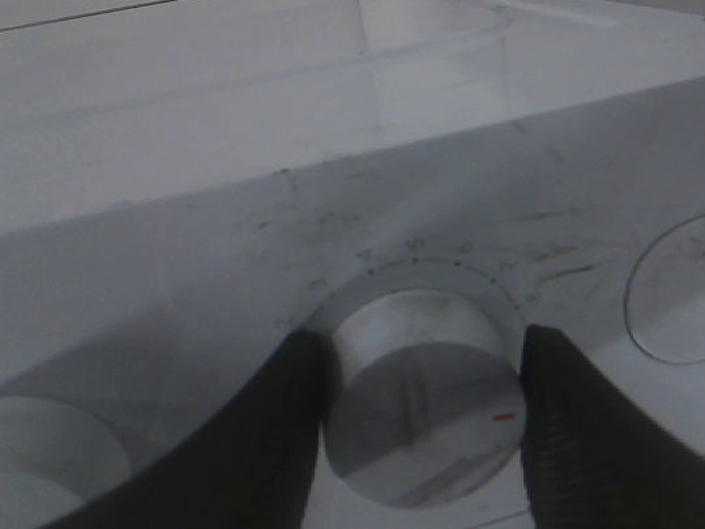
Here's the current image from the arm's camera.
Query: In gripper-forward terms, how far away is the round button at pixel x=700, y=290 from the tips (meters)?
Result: 0.018 m.
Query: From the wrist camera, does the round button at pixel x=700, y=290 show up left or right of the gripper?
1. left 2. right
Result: 2. right
